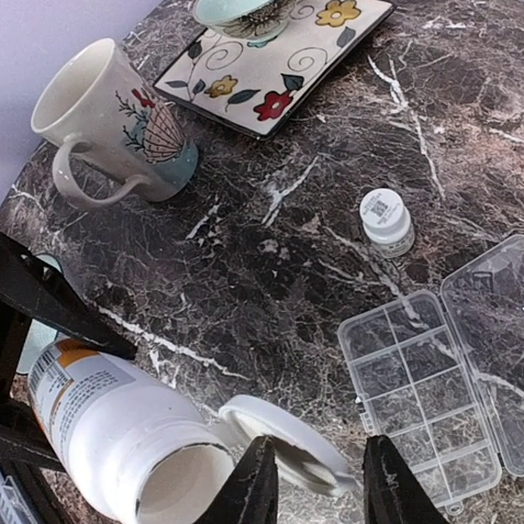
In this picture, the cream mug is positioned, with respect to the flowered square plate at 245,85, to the left.
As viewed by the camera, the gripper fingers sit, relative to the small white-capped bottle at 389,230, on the left.
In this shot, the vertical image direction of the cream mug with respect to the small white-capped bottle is up.
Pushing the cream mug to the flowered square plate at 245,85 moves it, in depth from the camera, farther
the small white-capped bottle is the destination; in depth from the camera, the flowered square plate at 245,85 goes closer
